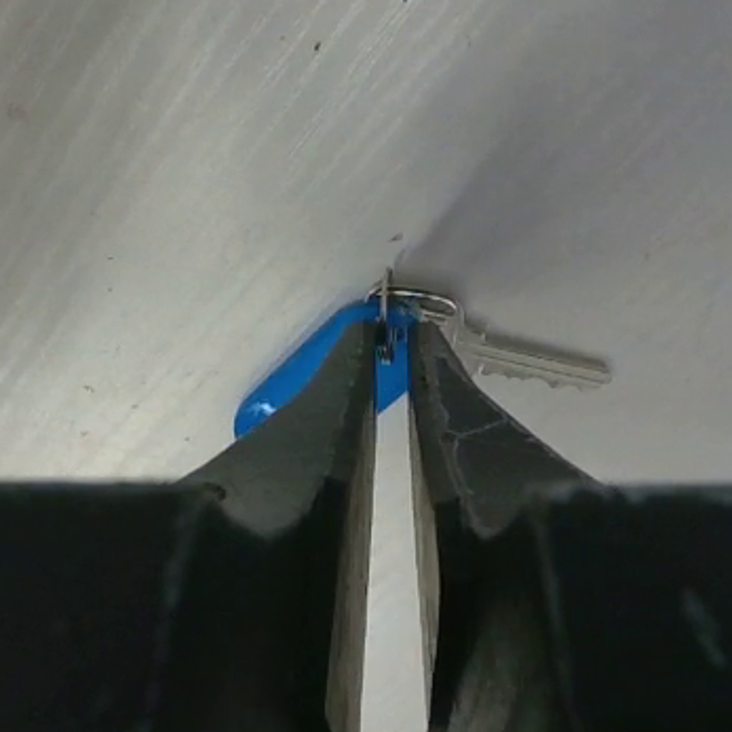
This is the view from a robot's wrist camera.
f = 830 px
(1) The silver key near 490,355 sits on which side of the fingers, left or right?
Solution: Right
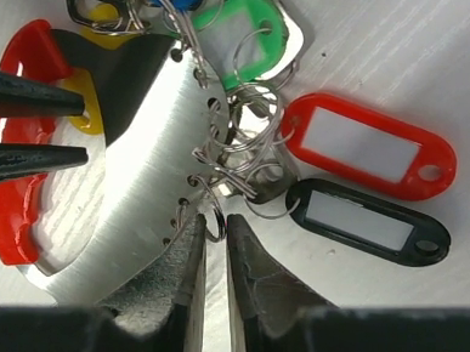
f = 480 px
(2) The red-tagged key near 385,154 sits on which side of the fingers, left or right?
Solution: Right
